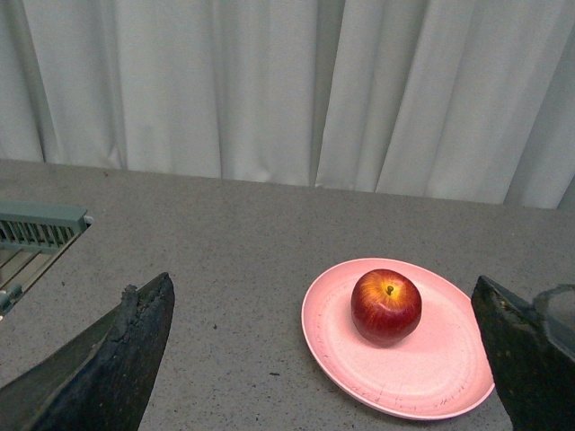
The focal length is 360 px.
Would nudging the apple a little to the left in the camera's view make the gap between the apple and the gripper smaller or larger?
(1) larger
(2) smaller
2
The apple would linger in the frame longest under a pan in which direction, right or left?
(1) left
(2) right
2
